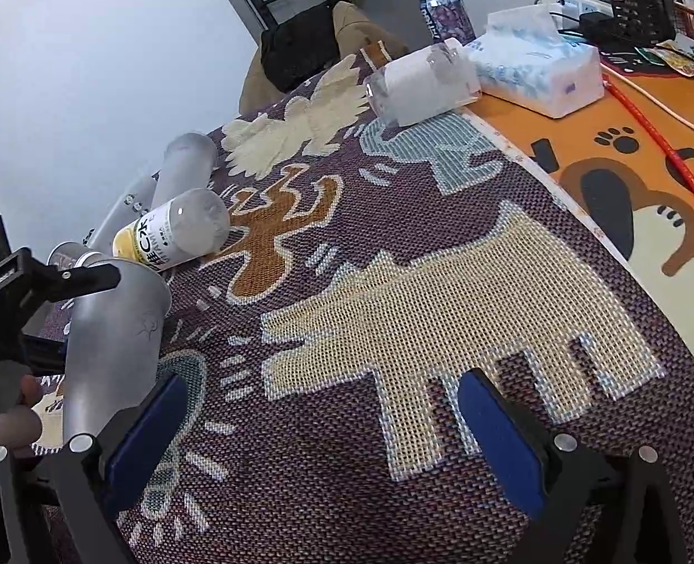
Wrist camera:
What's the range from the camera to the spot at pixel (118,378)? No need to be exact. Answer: Maybe 17 cm.
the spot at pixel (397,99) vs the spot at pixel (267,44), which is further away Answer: The spot at pixel (267,44) lies farther out.
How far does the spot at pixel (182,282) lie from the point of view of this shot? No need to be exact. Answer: About 29 cm.
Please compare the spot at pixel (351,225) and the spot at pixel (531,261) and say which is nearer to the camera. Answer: The nearer one is the spot at pixel (531,261).
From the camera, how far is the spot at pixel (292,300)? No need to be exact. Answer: 22 cm.
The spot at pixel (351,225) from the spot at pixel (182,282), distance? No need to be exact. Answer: It's about 17 cm.
